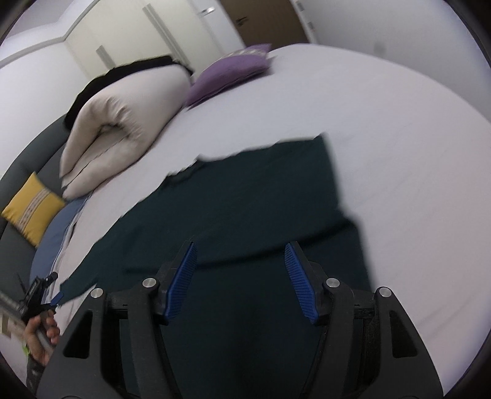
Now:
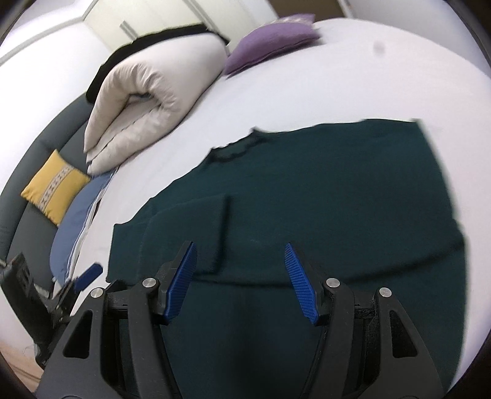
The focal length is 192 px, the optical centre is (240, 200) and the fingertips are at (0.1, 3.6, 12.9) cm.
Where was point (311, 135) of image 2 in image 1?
[238, 158]
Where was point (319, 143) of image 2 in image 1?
[245, 163]
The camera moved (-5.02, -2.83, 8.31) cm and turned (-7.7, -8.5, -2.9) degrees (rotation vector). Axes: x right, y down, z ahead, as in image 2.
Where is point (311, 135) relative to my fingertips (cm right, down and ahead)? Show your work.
Match in image 1: (238, 158)
Lens distortion: too large to triangulate
Depth ≈ 24.2 cm
Right of the camera ≈ 9.7 cm
Down from the camera ≈ -9.1 cm
Offset = (right, down, depth) - fingertips = (9.7, -9.1, 24.2) - (0.1, 3.6, 12.9) = (9.6, -12.7, 11.3) cm
If I closed now, would that point be between the fingertips? no
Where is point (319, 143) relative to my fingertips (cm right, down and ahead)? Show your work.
Match in image 1: (245, 163)
Lens distortion: too large to triangulate
Depth ≈ 22.4 cm
Right of the camera ≈ 10.2 cm
Down from the camera ≈ -7.4 cm
Offset = (right, down, depth) - fingertips = (10.2, -7.4, 22.4) - (0.1, 3.6, 12.9) = (10.1, -11.0, 9.5) cm
If I closed now, would that point be between the fingertips? no
